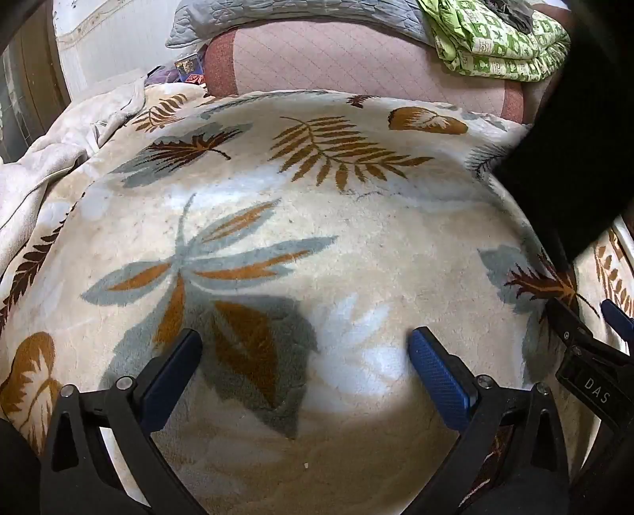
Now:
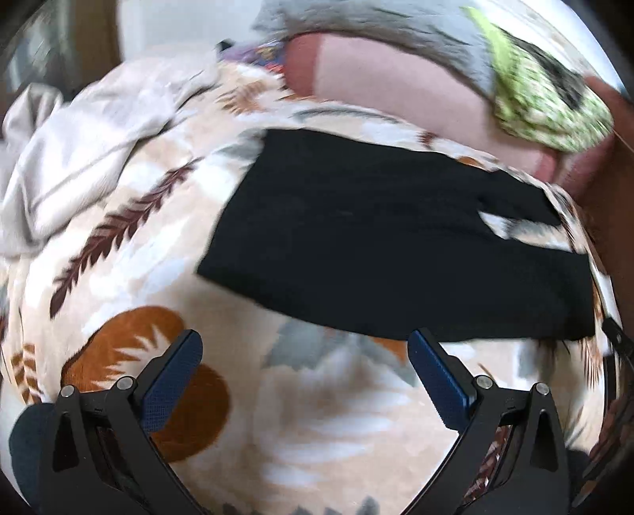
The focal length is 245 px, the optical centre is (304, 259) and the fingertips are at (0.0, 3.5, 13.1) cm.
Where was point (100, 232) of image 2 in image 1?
[21, 270]
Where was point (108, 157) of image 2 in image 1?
[24, 203]
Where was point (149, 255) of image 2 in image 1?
[43, 287]
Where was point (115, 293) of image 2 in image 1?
[23, 324]
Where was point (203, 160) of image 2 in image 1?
[92, 184]
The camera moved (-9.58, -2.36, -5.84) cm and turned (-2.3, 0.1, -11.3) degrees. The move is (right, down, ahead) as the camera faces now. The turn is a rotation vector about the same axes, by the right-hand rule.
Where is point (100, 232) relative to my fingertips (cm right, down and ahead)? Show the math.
Same point in image 1: (21, 270)
Lens distortion: too large to triangulate
Depth ≈ 17.5 cm
Right of the camera ≈ -19.8 cm
Down from the camera ≈ -2.6 cm
From the fingertips = (right, down, depth) − fingertips = (-19.8, -2.6, 17.5) − (0.0, 3.5, 13.1) = (-19.8, -6.1, 4.4) cm
Between the fingers? no
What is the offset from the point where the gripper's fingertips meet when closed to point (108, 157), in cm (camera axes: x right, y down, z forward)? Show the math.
Same point in image 1: (24, 203)
Lens distortion: too large to triangulate
Depth ≈ 18.4 cm
Right of the camera ≈ -21.2 cm
Down from the camera ≈ -11.0 cm
From the fingertips = (right, down, depth) − fingertips = (-21.2, -11.0, 18.4) − (0.0, 3.5, 13.1) = (-21.2, -14.5, 5.3) cm
Between the fingers? no
